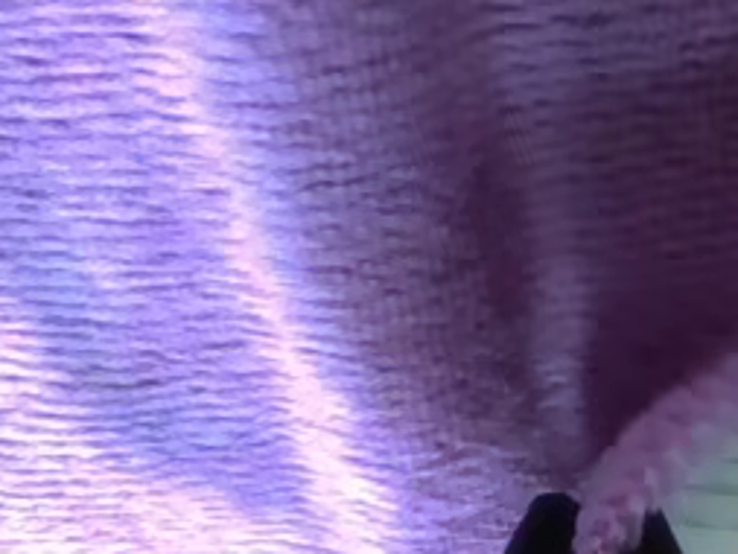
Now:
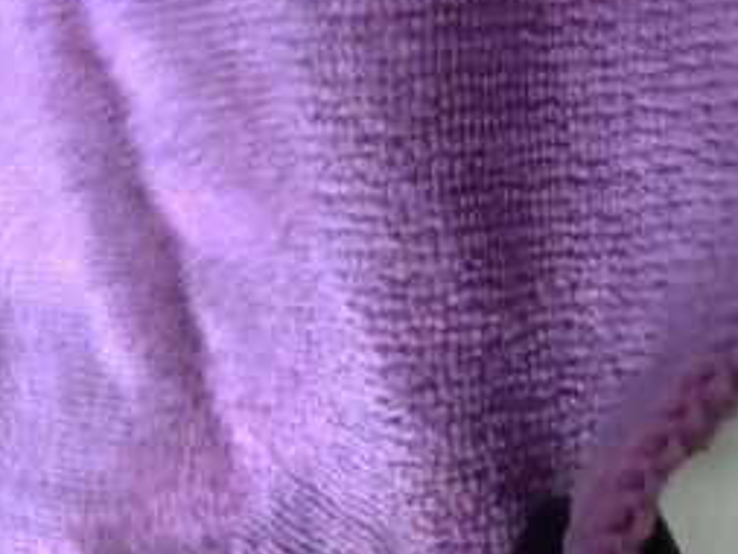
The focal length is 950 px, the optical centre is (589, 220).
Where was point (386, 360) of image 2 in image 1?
out of view
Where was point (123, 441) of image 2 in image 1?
out of view
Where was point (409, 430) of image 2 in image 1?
out of view
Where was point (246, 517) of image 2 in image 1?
out of view
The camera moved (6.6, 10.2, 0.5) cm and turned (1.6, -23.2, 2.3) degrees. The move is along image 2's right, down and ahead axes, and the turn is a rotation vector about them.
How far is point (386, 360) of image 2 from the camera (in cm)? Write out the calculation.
In image 1: out of view, so can't triangulate
Estimated depth ≈ 11.3 cm
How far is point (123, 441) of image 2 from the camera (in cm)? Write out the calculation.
In image 1: out of view, so can't triangulate
Estimated depth ≈ 16.5 cm
